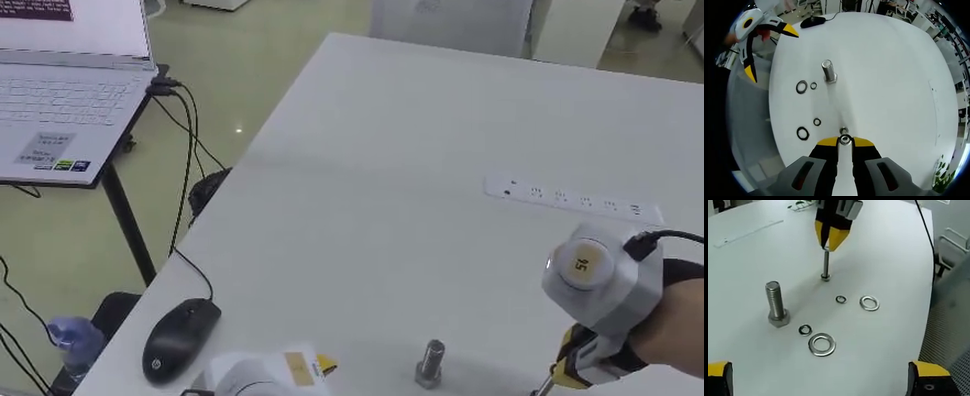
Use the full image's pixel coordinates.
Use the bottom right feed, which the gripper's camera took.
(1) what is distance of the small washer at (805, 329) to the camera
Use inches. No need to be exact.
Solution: about 9 in
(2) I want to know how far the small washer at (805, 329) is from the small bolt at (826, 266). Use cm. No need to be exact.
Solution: about 13 cm
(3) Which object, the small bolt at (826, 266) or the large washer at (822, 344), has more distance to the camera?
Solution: the small bolt
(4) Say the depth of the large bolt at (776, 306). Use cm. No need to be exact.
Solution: about 22 cm
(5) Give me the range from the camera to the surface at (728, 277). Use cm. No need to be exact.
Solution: about 30 cm
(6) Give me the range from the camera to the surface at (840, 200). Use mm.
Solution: about 219 mm
